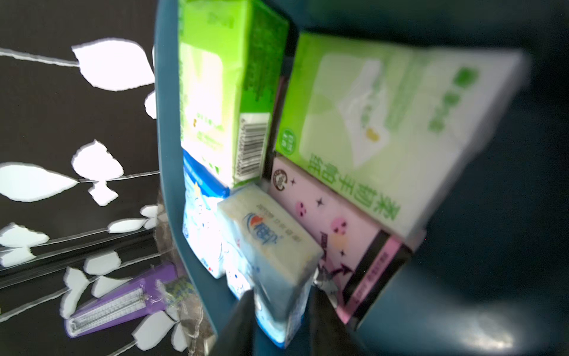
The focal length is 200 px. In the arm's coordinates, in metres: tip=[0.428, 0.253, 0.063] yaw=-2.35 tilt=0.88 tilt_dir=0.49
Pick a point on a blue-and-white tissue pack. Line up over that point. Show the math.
Blue-and-white tissue pack: at (271, 246)
Where the gripper would land: (282, 296)
Gap right in the image ≈ -0.001 m
Gap up in the image ≈ 0.026 m
Image right, in the arm's axes = (cos(yaw), sin(yaw)) = (cos(-2.35), sin(-2.35)) = (-0.703, -0.711)
Image up, in the arm's axes = (-sin(yaw), cos(yaw)) = (0.711, -0.703)
Move = gap right × image right + gap up × image up = -0.001 × (-0.703, -0.711) + 0.026 × (0.711, -0.703) = (0.019, -0.018) m
Goal = tip + move = (0.428, 0.253) + (0.019, -0.018) = (0.447, 0.235) m
Distance to move = √(0.019² + (-0.018)²) = 0.026 m
Lined up to begin with (within 0.02 m)? 0.026 ≥ 0.02, so no
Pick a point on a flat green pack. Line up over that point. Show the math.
Flat green pack: at (385, 122)
Where the gripper would land: (282, 296)
Gap right in the image ≈ 0.032 m
Gap up in the image ≈ 0.074 m
Image right, in the arm's axes = (cos(yaw), sin(yaw)) = (cos(-2.35), sin(-2.35)) = (-0.703, -0.711)
Image up, in the arm's axes = (-sin(yaw), cos(yaw)) = (0.711, -0.703)
Move = gap right × image right + gap up × image up = 0.032 × (-0.703, -0.711) + 0.074 × (0.711, -0.703) = (0.030, -0.075) m
Goal = tip + move = (0.428, 0.253) + (0.030, -0.075) = (0.458, 0.178) m
Distance to move = √(0.030² + (-0.075)²) = 0.081 m
Lined up to begin with (within 0.02 m)? 0.081 ≥ 0.02, so no
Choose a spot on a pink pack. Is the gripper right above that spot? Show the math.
Pink pack: at (339, 227)
Where the gripper would land: (282, 296)
Gap right in the image ≈ 0.019 m
Gap up in the image ≈ 0.035 m
Image right, in the arm's axes = (cos(yaw), sin(yaw)) = (cos(-2.35), sin(-2.35)) = (-0.703, -0.711)
Image up, in the arm's axes = (-sin(yaw), cos(yaw)) = (0.711, -0.703)
Move = gap right × image right + gap up × image up = 0.019 × (-0.703, -0.711) + 0.035 × (0.711, -0.703) = (0.012, -0.038) m
Goal = tip + move = (0.428, 0.253) + (0.012, -0.038) = (0.440, 0.215) m
Distance to move = √(0.012² + (-0.038)²) = 0.040 m
Lined up (within 0.02 m)? 0.040 ≥ 0.02, so no
